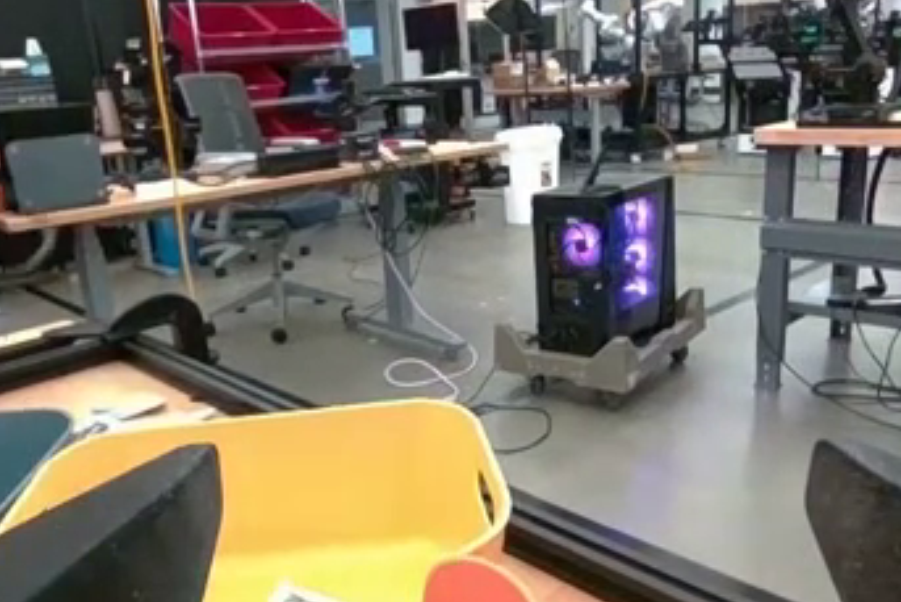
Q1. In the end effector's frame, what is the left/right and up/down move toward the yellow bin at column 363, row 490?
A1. 4.5 cm left, 18.3 cm down

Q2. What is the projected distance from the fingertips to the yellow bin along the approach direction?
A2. Around 29.1 cm

